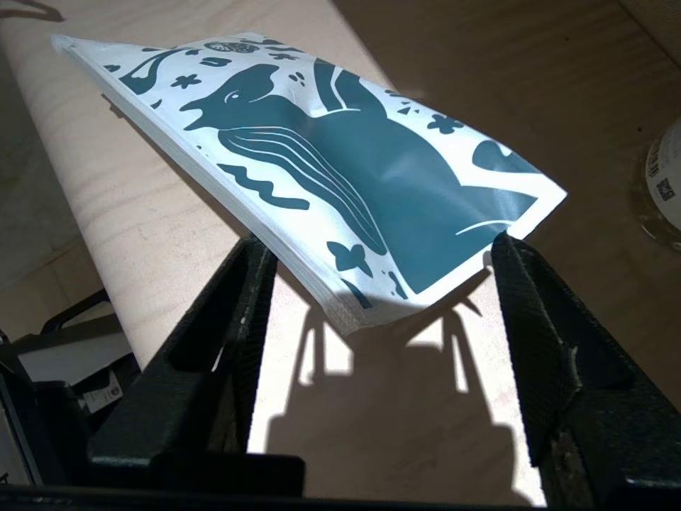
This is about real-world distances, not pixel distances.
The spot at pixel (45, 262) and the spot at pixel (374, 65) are 1084 millimetres apart.
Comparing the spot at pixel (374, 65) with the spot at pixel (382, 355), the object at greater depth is the spot at pixel (374, 65).
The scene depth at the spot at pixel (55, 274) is 1070 millimetres.
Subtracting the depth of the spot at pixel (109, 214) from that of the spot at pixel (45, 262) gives 816 millimetres.
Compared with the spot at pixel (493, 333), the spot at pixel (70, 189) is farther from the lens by 43 millimetres.
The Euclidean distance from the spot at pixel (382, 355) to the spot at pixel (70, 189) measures 210 millimetres.
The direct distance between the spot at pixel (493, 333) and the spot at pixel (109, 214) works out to 224 millimetres.
